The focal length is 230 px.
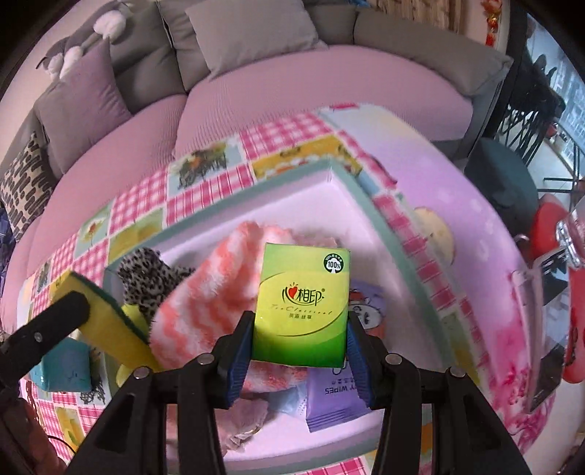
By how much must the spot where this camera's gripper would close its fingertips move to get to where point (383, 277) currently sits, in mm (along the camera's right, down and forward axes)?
(69, -20, 42)

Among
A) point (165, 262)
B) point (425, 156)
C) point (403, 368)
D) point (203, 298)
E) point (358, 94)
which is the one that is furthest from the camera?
point (358, 94)

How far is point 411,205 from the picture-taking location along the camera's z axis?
197mm

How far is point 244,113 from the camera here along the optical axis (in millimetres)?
361

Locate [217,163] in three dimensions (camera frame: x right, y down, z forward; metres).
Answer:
(-0.109, -0.130, 0.275)

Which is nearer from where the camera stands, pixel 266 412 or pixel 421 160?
pixel 266 412

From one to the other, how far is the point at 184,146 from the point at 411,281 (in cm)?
45.7

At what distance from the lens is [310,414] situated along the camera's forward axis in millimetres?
109

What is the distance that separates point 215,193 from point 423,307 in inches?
9.66

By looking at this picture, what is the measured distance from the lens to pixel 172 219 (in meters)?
0.247

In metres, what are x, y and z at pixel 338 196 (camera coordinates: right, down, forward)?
(0.041, -0.061, 0.212)

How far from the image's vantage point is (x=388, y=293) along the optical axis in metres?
0.166

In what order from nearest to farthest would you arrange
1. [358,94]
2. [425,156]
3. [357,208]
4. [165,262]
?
[357,208] → [165,262] → [425,156] → [358,94]

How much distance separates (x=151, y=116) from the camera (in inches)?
19.30

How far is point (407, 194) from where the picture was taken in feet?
0.668

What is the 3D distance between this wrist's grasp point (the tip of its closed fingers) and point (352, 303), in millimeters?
35

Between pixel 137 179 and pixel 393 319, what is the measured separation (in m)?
0.467

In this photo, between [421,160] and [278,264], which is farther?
[421,160]

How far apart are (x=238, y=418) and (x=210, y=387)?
0.055 metres

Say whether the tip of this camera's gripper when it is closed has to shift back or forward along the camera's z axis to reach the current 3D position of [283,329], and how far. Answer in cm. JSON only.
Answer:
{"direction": "back", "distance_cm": 2.4}

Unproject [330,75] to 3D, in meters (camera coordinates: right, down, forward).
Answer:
(0.079, -0.430, 0.395)

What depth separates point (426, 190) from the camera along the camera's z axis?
0.673ft

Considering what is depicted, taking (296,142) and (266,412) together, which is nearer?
(266,412)

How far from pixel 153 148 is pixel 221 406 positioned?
0.536 meters

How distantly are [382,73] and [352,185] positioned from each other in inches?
18.81

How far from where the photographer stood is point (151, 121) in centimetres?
47.0

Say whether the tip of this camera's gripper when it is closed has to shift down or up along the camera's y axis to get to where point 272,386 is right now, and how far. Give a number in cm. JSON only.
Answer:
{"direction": "down", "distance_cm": 3.8}
